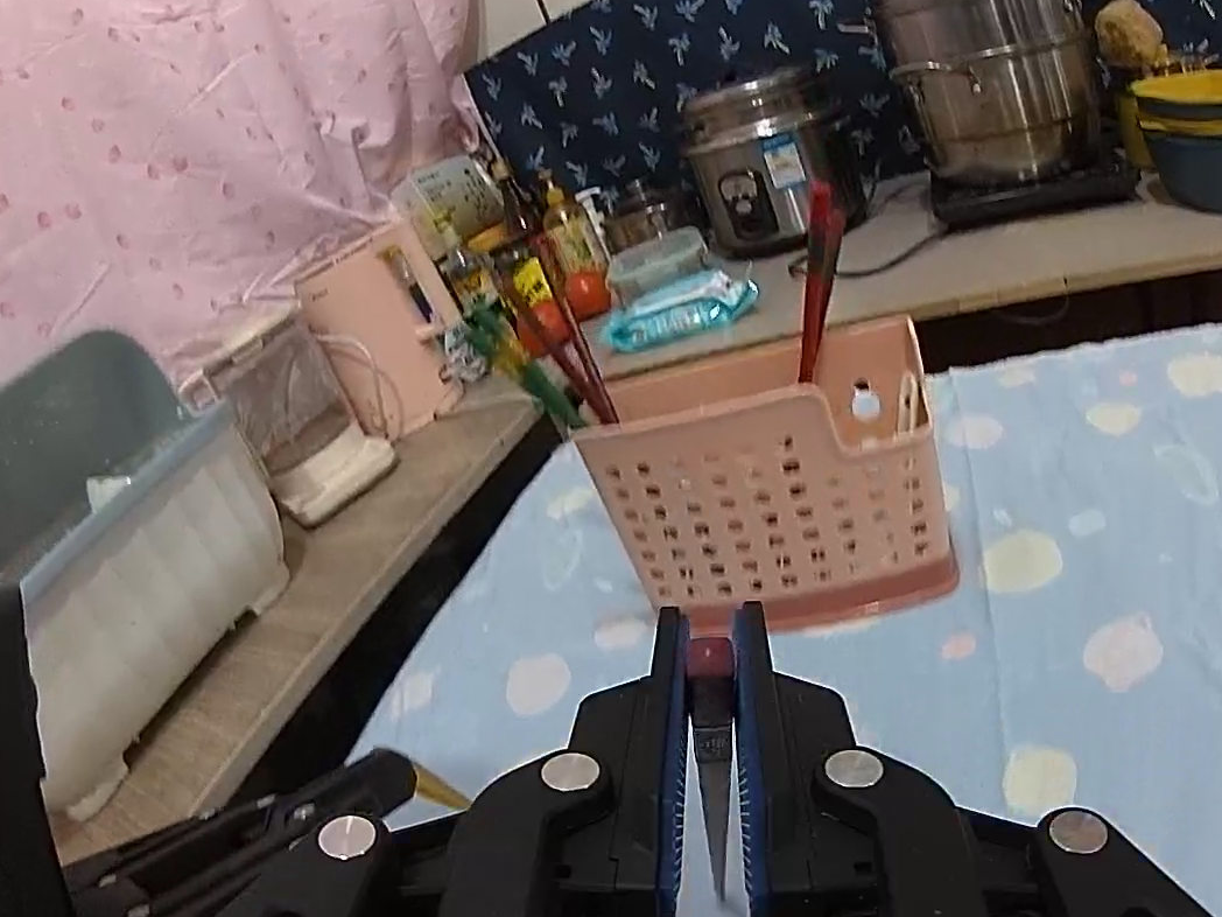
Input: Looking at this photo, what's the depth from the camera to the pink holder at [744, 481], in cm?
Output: 36.7
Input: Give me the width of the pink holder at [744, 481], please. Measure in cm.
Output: 18.0
